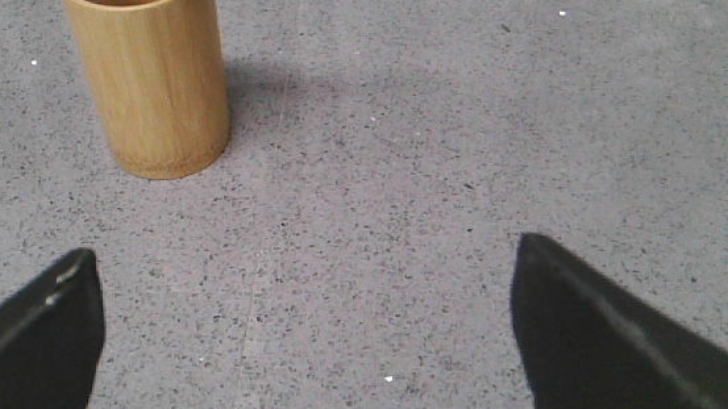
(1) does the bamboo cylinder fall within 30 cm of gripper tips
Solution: yes
